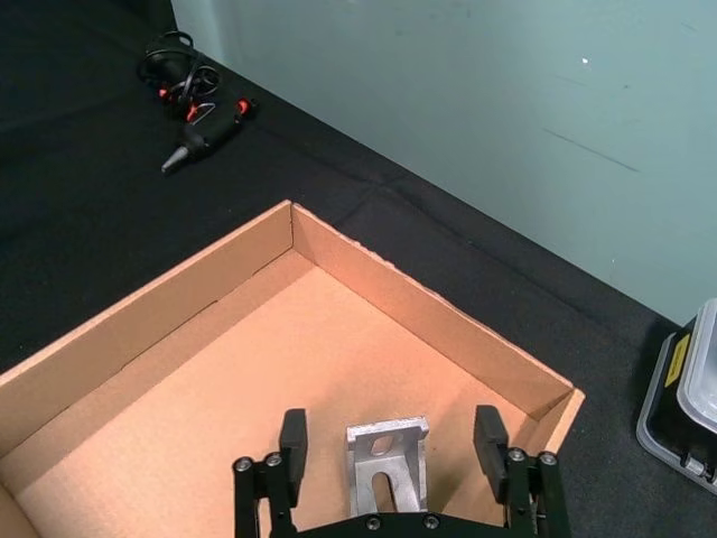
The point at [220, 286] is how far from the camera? 268 millimeters
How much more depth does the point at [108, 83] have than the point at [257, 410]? 210 millimeters
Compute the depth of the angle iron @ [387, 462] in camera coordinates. 210 millimeters
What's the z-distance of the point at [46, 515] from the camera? 188 millimeters
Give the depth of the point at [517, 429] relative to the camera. 236 millimeters
